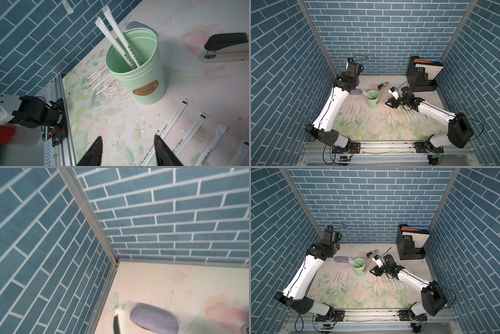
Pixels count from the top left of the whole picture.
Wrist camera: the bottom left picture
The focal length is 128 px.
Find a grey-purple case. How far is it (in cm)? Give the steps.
Location: (154, 321)
Endpoints: (150, 331), (159, 308)
Span in pixels = √((159 − 150)² + (331 − 308)²) = 25 px
Actual span ≈ 9.1 cm
Depth = focal length × actual span / span in pixels = 128 × 9.1 / 25 = 46.6 cm
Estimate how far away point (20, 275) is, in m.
0.32
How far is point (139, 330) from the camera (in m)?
0.46
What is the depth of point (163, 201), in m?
0.40
